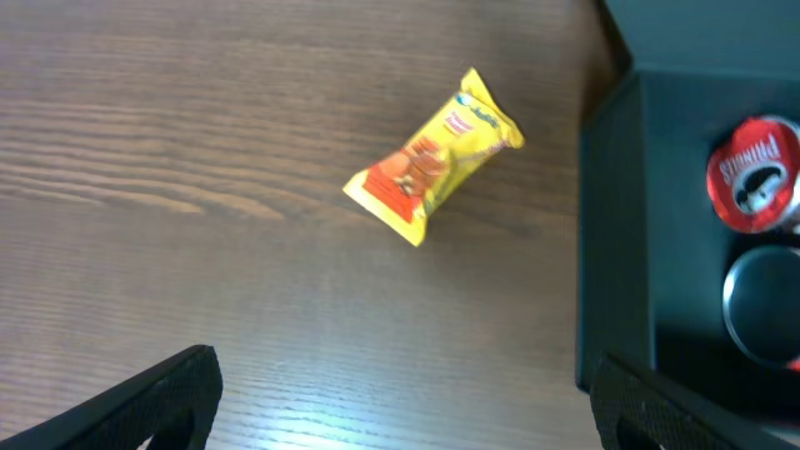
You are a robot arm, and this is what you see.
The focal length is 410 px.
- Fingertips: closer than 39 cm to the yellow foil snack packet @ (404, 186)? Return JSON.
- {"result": true}
